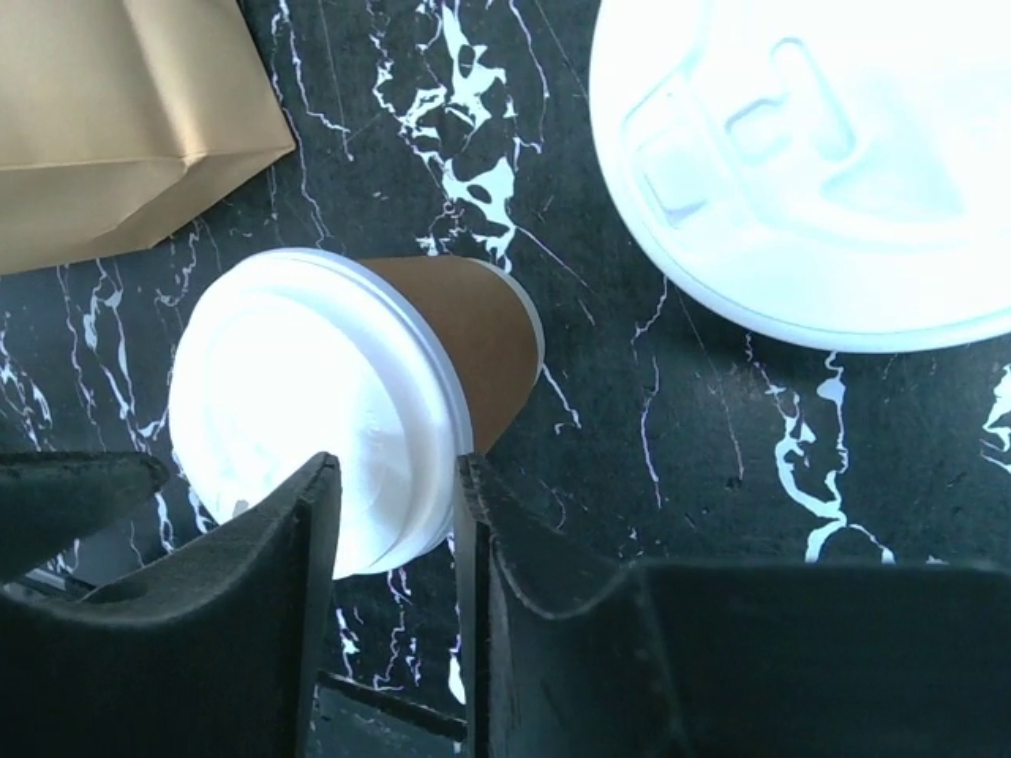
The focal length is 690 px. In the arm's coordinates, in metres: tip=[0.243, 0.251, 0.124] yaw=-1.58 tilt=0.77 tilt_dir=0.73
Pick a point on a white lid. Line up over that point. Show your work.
White lid: pixel (847, 149)
Spot straight below the gripper: (417, 450)
Offset right in the picture ≈ 0.075 m
Offset up in the picture ≈ 0.066 m
Picture right, in the arm's axes = (cos(yaw), sin(yaw)) = (cos(-1.58), sin(-1.58)) = (-0.009, -1.000)
Picture up, in the arm's axes = (-sin(yaw), cos(yaw)) = (1.000, -0.009)
Move = offset right × picture right + offset up × picture up = 0.075 × (-0.009, -1.000) + 0.066 × (1.000, -0.009) = (0.065, -0.076) m
New position = tip + move = (0.243, 0.251) + (0.065, -0.076) = (0.308, 0.175) m
Length of the move = √(0.065² + (-0.076)²) = 0.100 m
Lined up before the move (within 0.02 m)? 0.100 ≥ 0.02, so no
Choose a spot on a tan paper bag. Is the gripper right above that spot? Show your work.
Tan paper bag: pixel (0, 135)
Spot straight below the gripper: (417, 450)
Offset right in the picture ≈ -0.142 m
Offset up in the picture ≈ 0.071 m
Picture right, in the arm's axes = (cos(yaw), sin(yaw)) = (cos(-1.58), sin(-1.58)) = (-0.009, -1.000)
Picture up, in the arm's axes = (-sin(yaw), cos(yaw)) = (1.000, -0.009)
Move = offset right × picture right + offset up × picture up = -0.142 × (-0.009, -1.000) + 0.071 × (1.000, -0.009) = (0.072, 0.141) m
New position = tip + move = (0.243, 0.251) + (0.072, 0.141) = (0.315, 0.392) m
Length of the move = √(0.072² + 0.141²) = 0.158 m
Lined up (within 0.02 m)? 0.158 ≥ 0.02, so no
